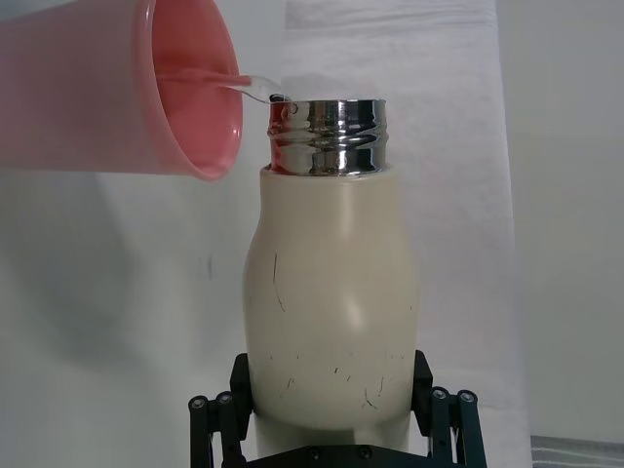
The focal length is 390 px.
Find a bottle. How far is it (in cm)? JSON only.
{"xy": [332, 285], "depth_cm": 11.9}
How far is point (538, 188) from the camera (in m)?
0.692
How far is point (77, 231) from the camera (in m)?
0.172
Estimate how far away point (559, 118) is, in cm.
70.3
